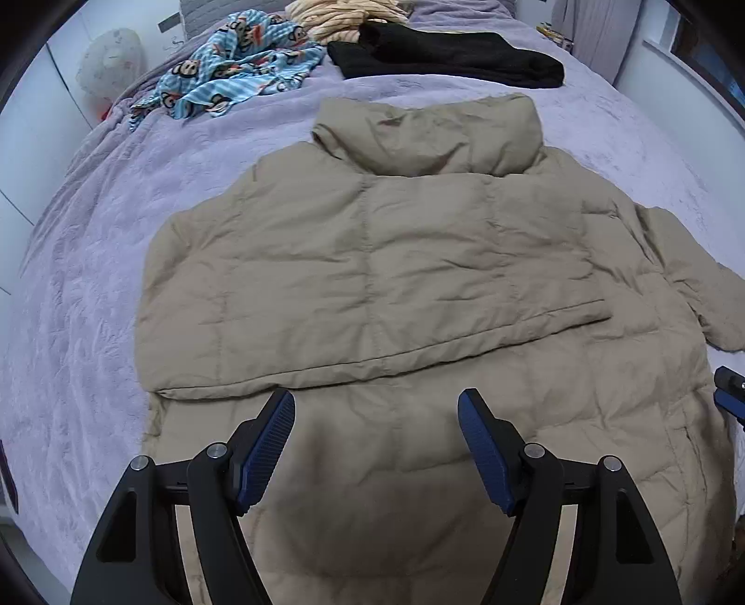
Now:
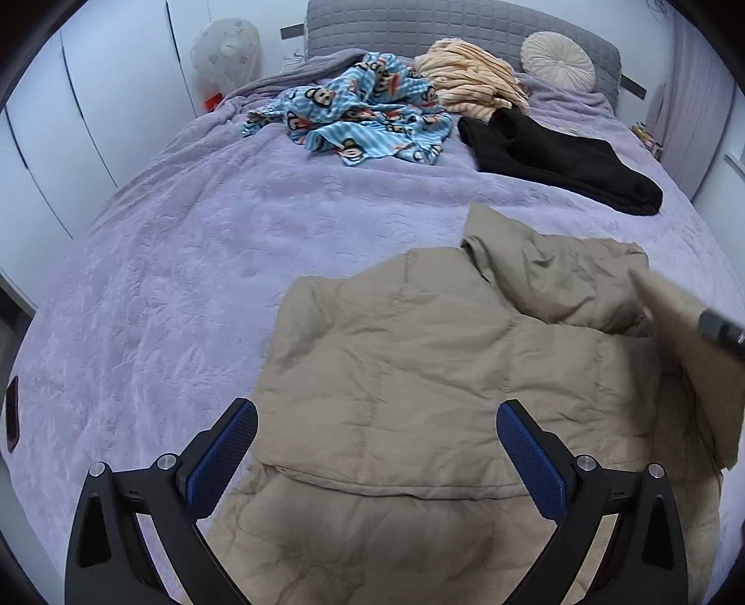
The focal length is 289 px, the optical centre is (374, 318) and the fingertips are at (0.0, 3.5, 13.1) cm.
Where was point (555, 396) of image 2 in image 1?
[433, 242]
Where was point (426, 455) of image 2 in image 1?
[278, 333]
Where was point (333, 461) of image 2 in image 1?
[196, 365]
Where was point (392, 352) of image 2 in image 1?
[239, 247]
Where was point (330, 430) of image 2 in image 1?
[189, 335]
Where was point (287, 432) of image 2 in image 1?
[156, 351]
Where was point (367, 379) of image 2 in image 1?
[218, 279]
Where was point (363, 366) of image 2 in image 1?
[215, 268]
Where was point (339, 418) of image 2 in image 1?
[196, 322]
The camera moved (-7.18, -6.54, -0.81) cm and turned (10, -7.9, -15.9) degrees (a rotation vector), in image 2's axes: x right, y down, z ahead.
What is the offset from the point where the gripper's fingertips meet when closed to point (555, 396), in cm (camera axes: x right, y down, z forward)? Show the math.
Match in image 1: (433, 242)
Lens distortion: too large to triangulate
Depth ≈ 18.8 cm
Right of the camera ≈ 14.1 cm
Down from the camera ≈ 6.1 cm
Offset = (right, down, depth) - fingertips = (14.1, 6.1, 18.8) - (0.0, 3.5, 13.1) = (14.1, 2.6, 5.7) cm
Between the fingers? no
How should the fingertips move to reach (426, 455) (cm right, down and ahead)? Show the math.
Match in image 1: (278, 333)
Lens distortion: too large to triangulate
Depth ≈ 17.9 cm
Right of the camera ≈ 3.5 cm
Down from the camera ≈ 9.3 cm
Offset = (right, down, depth) - fingertips = (3.5, 9.3, 17.9) - (0.0, 3.5, 13.1) = (3.5, 5.8, 4.8) cm
Between the fingers? no
